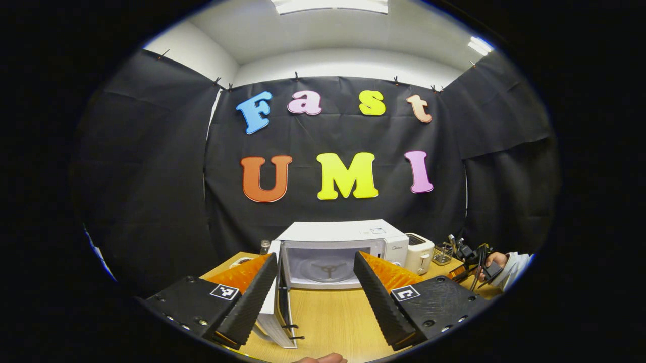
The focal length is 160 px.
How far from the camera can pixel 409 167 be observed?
836 millimetres

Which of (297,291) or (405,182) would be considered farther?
(405,182)

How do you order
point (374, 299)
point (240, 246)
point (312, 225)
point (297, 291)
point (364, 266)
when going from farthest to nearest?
point (240, 246)
point (312, 225)
point (297, 291)
point (364, 266)
point (374, 299)

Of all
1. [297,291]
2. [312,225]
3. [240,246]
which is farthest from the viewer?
[240,246]

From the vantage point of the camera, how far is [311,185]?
86.2 cm

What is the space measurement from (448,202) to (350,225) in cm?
71.2

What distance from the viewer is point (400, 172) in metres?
0.84

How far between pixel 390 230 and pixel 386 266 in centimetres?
42.7

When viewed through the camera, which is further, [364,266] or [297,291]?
[297,291]

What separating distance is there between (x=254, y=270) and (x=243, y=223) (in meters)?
0.81

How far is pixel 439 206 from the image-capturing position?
0.79 meters

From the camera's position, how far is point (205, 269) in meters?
0.63

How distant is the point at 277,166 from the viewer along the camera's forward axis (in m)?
0.87

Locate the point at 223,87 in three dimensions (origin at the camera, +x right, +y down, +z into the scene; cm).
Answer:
(-75.7, -85.6, 86.6)

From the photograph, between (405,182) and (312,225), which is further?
(405,182)

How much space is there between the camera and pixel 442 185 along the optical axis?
802 mm

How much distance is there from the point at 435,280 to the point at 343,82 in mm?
1250

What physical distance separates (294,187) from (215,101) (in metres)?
0.93

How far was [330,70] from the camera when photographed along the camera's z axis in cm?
96.8

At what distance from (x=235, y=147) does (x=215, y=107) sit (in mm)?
439

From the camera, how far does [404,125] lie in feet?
2.85

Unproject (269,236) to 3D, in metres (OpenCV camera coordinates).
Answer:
(-0.275, 0.323, 0.805)

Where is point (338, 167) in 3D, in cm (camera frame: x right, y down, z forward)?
(9.9, -10.5, 87.7)
